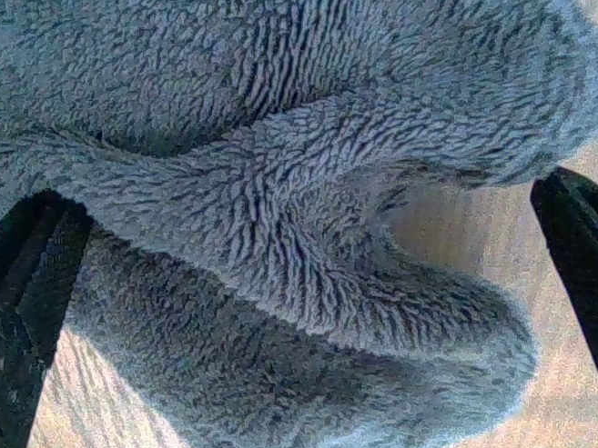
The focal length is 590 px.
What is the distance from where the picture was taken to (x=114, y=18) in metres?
0.103

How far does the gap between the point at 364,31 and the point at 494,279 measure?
0.082m

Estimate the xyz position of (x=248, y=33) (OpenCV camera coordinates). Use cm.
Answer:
(-0.9, -3.5, 10.7)

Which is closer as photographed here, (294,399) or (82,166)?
(82,166)

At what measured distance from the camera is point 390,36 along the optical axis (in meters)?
0.111

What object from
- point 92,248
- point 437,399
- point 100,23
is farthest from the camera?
point 437,399

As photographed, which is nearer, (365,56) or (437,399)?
(365,56)

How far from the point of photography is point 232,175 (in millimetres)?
110

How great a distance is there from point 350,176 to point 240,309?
0.040 m

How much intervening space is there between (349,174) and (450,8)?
3.5cm

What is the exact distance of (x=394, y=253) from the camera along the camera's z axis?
13.3 cm

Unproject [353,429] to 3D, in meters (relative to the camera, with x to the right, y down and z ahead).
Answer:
(0.013, 0.050, 0.145)

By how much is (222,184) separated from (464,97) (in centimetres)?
4.7

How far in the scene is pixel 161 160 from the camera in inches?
4.39

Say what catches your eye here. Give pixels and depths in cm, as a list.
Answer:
- cloth (228, 149): 11.0 cm

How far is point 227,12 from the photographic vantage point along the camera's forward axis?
0.342 feet

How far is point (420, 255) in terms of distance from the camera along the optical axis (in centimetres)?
15.3

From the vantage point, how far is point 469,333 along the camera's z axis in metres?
0.128
